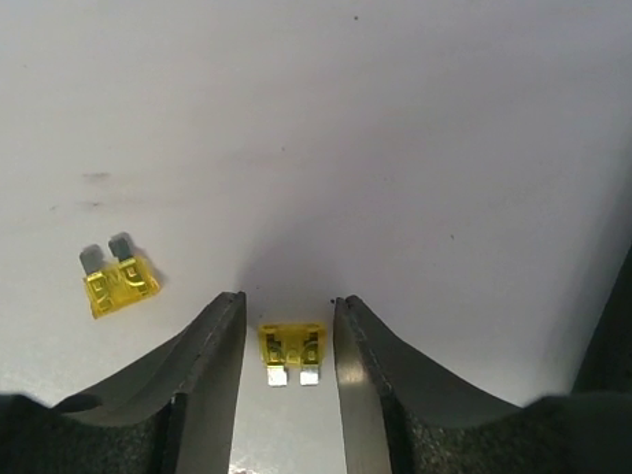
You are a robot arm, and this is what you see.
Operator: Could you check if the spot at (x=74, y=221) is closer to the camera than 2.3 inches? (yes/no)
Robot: No
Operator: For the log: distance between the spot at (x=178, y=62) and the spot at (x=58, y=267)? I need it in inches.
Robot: Somewhere around 2.6 inches.
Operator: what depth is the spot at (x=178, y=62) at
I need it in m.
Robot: The camera is 0.141 meters from the spot at (x=178, y=62).
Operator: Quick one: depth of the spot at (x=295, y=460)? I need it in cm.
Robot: Maybe 16.0 centimeters.
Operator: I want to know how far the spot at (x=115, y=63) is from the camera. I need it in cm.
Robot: 14.0 centimeters, roughly.
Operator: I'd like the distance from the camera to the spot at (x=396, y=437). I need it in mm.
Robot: About 63 millimeters from the camera.
